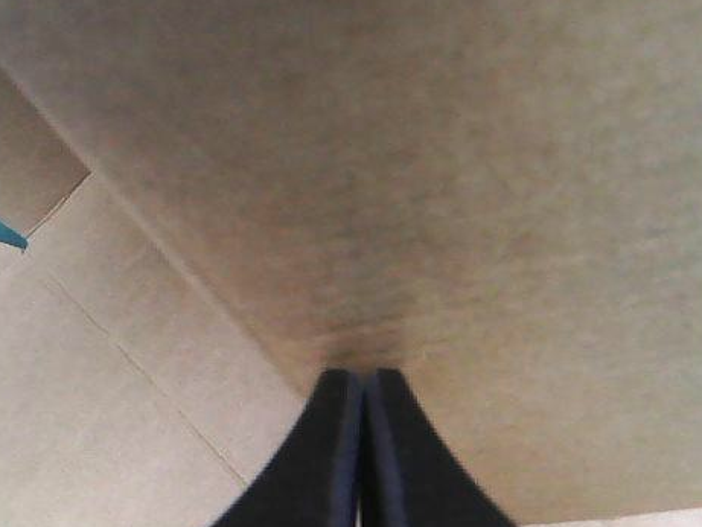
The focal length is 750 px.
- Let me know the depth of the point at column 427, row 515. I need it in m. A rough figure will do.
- Roughly 0.08m from the viewpoint.
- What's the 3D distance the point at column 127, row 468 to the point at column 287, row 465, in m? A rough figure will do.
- Best guess: 0.18m.
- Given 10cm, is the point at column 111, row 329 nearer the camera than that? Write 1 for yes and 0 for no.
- 0
